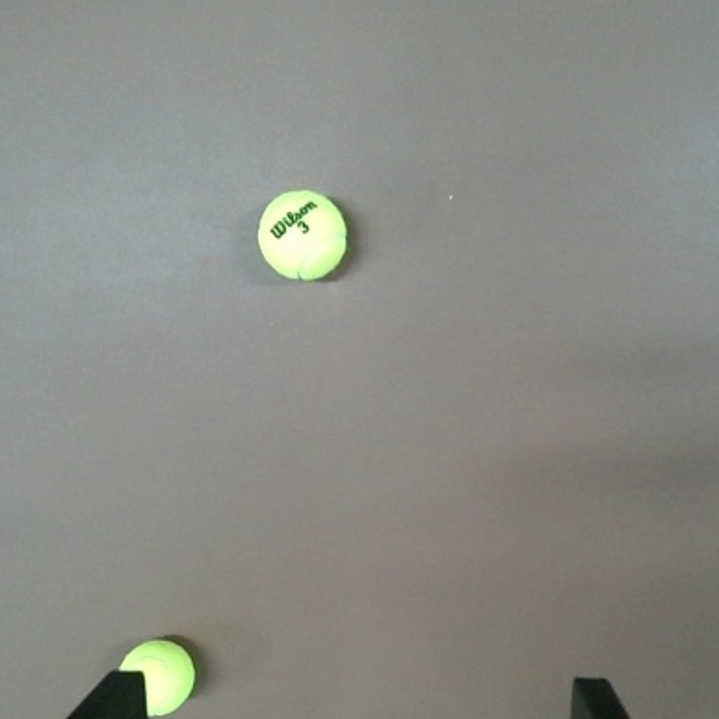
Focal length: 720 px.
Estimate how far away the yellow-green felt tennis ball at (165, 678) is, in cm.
65.8
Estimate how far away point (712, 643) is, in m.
0.673
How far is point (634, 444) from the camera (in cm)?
63.3
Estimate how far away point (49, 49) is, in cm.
57.1
